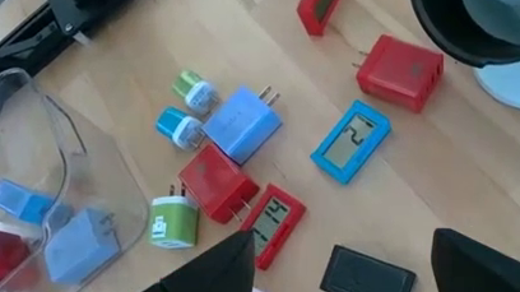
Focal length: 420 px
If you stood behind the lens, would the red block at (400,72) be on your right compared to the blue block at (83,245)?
yes
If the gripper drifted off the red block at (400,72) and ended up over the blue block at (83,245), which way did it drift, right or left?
left
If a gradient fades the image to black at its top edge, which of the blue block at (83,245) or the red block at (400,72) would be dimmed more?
the red block
